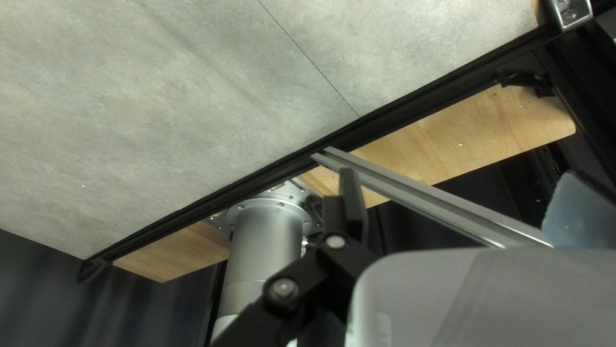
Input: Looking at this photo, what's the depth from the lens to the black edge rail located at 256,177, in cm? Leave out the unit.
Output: 40.6
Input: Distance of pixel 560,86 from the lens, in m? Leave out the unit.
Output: 0.238
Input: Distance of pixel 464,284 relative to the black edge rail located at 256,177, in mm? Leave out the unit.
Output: 345
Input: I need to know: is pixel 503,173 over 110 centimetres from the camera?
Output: no
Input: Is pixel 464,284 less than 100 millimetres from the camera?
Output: yes
